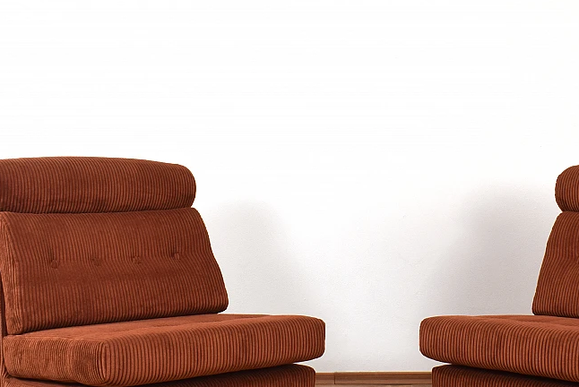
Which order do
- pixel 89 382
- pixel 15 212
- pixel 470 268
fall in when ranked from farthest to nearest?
pixel 470 268 → pixel 15 212 → pixel 89 382

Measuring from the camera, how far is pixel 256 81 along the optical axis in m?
4.67

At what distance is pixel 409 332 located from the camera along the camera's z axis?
4.58m

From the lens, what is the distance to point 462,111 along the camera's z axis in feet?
15.0

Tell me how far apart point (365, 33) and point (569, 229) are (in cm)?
154

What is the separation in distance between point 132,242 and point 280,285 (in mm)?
1194

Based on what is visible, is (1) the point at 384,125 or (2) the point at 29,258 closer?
(2) the point at 29,258

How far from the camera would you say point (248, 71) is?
15.3 feet

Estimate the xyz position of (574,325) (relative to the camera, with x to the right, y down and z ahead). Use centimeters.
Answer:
(96, 45, 313)

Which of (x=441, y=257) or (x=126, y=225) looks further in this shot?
(x=441, y=257)

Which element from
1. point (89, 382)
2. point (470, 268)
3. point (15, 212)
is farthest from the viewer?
point (470, 268)

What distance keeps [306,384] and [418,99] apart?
176 centimetres

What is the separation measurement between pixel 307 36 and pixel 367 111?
0.48 m

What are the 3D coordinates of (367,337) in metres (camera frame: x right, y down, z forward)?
(0.38, 0.70, 4.60)

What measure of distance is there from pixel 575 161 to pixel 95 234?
235cm

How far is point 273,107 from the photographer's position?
4.66 meters

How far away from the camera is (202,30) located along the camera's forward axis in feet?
15.4

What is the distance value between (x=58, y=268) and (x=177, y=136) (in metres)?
1.43

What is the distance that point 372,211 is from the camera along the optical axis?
4.60 metres

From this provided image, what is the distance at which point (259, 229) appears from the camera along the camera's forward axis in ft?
15.3

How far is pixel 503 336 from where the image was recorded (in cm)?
304

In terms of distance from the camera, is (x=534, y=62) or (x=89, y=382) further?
(x=534, y=62)

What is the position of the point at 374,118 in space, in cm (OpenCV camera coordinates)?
(42, -37, 462)
